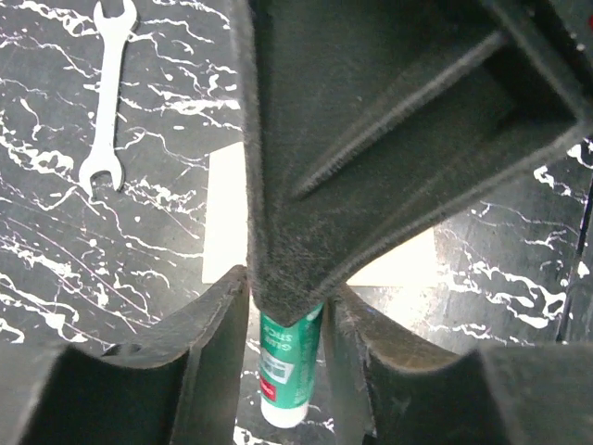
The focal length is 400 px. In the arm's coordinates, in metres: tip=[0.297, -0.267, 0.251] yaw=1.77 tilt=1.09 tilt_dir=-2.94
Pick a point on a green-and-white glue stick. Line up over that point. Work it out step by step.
Green-and-white glue stick: pixel (289, 343)
Going straight down, the gripper lands at: (282, 274)
Offset right in the image ≈ 0.003 m
Offset up in the image ≈ -0.023 m
Image right, in the arm's axes = (cos(yaw), sin(yaw)) = (cos(1.77), sin(1.77)) = (-0.198, 0.980)
Image up, in the arm's axes = (-sin(yaw), cos(yaw)) = (-0.980, -0.198)
Move = offset right · image right + offset up · image up = 0.003 · (-0.198, 0.980) + (-0.023) · (-0.980, -0.198) = (0.022, 0.007) m
Goal = tip + move = (0.297, -0.267) + (0.022, 0.007) = (0.319, -0.260) m
Length of the move = √(0.022² + 0.007²) = 0.023 m
Lined up already (within 0.02 m)? 0.023 ≥ 0.02, so no
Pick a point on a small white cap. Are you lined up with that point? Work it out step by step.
Small white cap: pixel (283, 417)
Going straight down, the gripper lands at: (282, 274)
Offset right in the image ≈ 0.001 m
Offset up in the image ≈ -0.051 m
Image right, in the arm's axes = (cos(yaw), sin(yaw)) = (cos(1.77), sin(1.77)) = (-0.198, 0.980)
Image up, in the arm's axes = (-sin(yaw), cos(yaw)) = (-0.980, -0.198)
Move = offset right · image right + offset up · image up = 0.001 · (-0.198, 0.980) + (-0.051) · (-0.980, -0.198) = (0.050, 0.011) m
Goal = tip + move = (0.297, -0.267) + (0.050, 0.011) = (0.347, -0.256) m
Length of the move = √(0.050² + 0.011²) = 0.051 m
Lined up (within 0.02 m)? 0.051 ≥ 0.02, so no
